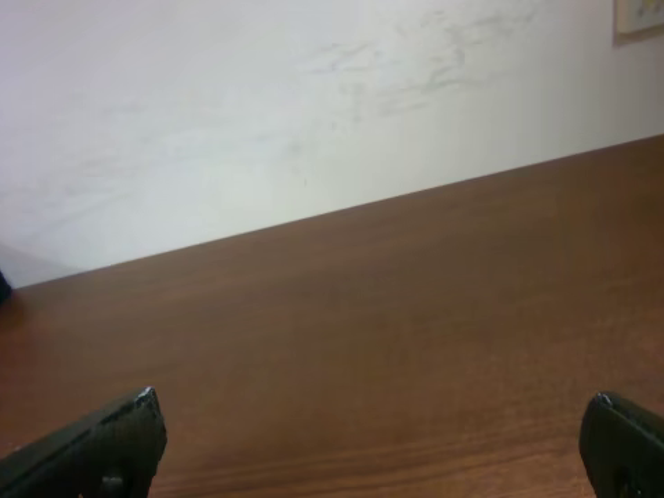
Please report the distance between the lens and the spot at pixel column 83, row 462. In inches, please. Somewhere near 2.9 in.
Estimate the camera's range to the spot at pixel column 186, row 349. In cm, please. The spot at pixel column 186, row 349 sits about 44.5 cm away.
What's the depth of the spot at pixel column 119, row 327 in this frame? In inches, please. Roughly 20.5 in from the viewpoint.
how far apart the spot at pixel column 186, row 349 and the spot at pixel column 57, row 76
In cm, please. 37.5 cm
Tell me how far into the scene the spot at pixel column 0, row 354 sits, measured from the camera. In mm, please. Roughly 540 mm.
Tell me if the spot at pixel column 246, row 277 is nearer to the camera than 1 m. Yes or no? yes
